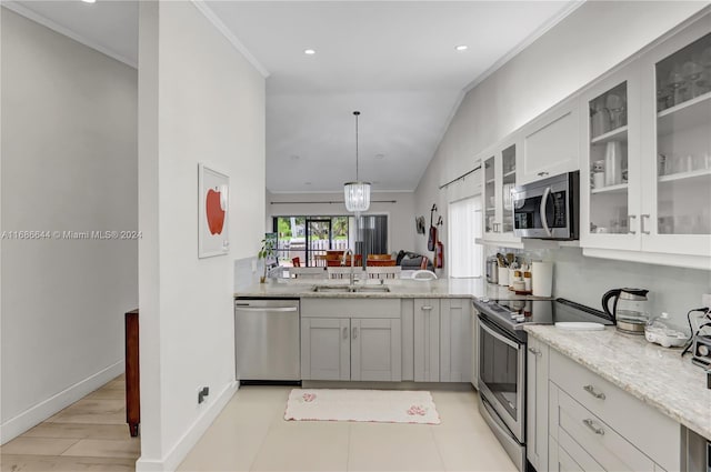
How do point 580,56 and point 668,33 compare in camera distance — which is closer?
point 668,33

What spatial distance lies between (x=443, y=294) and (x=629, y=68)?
6.70ft

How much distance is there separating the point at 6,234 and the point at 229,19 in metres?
2.15

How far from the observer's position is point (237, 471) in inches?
87.4

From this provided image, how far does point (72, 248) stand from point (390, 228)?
27.6 feet

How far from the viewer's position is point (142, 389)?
85.7 inches

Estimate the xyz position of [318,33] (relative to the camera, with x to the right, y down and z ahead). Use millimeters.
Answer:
(-303, -1646, 3117)

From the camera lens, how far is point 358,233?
11.0m

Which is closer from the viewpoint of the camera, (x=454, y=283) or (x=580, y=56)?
(x=580, y=56)

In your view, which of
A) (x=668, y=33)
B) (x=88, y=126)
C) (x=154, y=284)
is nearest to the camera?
(x=668, y=33)

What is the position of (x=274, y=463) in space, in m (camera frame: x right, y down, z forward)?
(-0.48, 1.36, 2.29)

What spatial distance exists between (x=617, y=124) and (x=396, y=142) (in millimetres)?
5792

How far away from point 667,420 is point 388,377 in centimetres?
230

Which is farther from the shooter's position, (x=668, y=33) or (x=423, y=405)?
(x=423, y=405)

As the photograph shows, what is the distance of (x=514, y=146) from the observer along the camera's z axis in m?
2.73

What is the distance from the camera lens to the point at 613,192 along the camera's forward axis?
1762mm

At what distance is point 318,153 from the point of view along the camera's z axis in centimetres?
791

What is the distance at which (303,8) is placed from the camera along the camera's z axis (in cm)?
273

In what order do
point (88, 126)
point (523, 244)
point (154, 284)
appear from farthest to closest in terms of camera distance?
1. point (88, 126)
2. point (523, 244)
3. point (154, 284)

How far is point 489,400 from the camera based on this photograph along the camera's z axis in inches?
105

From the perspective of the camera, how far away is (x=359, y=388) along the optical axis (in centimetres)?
335

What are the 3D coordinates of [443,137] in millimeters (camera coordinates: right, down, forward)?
(1525, -1707, 6613)

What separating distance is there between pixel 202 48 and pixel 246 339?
2318 millimetres
